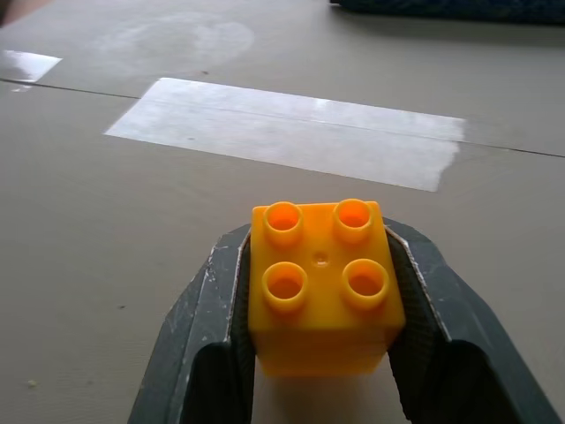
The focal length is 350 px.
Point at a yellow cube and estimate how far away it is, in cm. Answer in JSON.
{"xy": [327, 313], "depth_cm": 7.0}
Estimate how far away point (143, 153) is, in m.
0.168
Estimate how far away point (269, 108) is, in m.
0.197
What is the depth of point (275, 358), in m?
0.081
